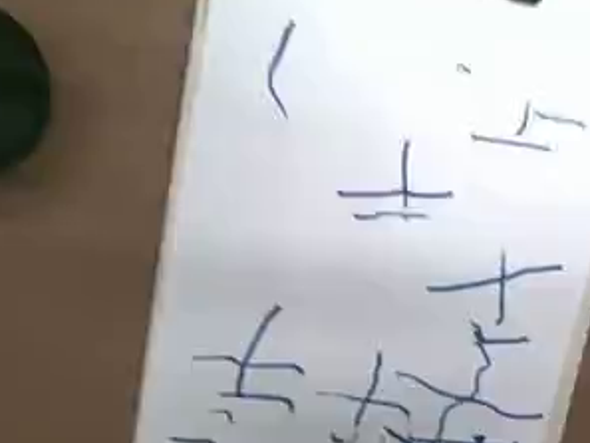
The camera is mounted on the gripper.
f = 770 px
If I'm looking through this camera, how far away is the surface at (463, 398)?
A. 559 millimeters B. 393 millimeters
B. 393 millimeters
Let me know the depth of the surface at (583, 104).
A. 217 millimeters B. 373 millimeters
B. 373 millimeters
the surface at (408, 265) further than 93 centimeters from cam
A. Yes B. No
B. No
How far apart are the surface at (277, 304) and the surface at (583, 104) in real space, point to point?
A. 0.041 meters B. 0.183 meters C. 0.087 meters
B. 0.183 meters
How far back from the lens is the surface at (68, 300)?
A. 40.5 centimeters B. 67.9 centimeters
A. 40.5 centimeters
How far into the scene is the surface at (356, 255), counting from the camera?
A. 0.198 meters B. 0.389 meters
B. 0.389 meters
